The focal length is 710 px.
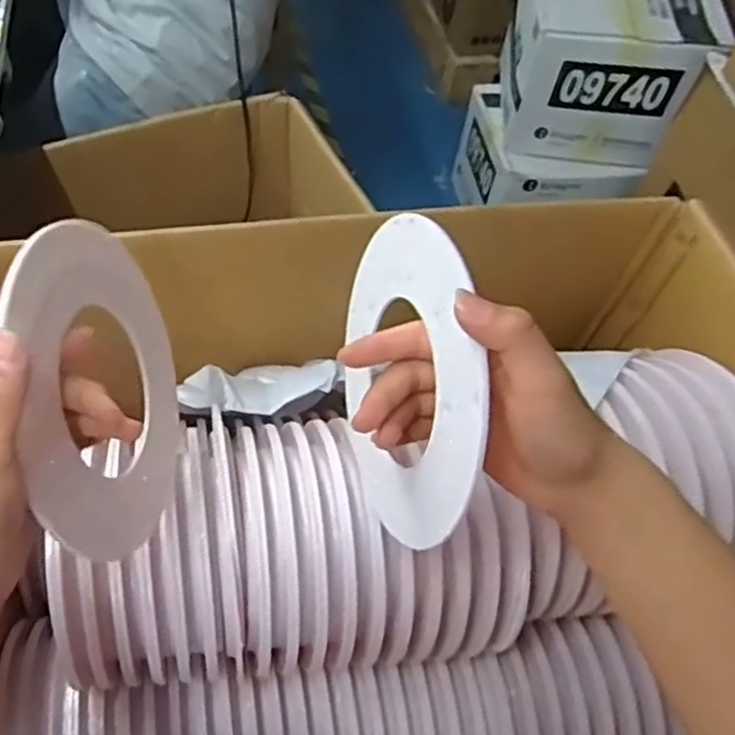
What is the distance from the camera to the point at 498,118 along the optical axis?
168.2 cm

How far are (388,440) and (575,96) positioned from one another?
4.160ft

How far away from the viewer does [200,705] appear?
53.0 centimetres

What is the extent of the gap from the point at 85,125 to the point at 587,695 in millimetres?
980

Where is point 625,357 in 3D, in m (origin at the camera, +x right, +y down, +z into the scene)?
(0.195, -0.005, 0.617)

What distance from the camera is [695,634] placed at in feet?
1.113

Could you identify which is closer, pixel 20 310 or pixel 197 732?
pixel 20 310

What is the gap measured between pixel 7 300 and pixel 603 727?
54.4 centimetres

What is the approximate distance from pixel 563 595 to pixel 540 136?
120.2 centimetres

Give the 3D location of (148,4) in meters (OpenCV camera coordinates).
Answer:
(-0.339, -0.546, 1.054)

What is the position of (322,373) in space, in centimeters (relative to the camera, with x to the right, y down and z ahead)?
(-4.5, 0.6, 63.0)

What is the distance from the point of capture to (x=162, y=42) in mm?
1043

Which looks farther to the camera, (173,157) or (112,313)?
(173,157)

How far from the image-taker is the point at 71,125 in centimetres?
103.7

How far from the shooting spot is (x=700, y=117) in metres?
1.358

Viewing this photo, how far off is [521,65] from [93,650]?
1.421 metres

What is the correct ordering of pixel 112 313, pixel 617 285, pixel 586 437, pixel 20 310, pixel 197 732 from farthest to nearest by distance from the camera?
1. pixel 617 285
2. pixel 197 732
3. pixel 112 313
4. pixel 586 437
5. pixel 20 310

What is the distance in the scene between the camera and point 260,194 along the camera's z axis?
43.32 inches

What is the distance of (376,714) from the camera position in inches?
22.21

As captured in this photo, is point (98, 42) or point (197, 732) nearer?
point (197, 732)

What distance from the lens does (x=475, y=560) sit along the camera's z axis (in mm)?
527

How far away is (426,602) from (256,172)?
753 millimetres

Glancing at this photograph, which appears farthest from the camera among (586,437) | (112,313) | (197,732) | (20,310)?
(197,732)
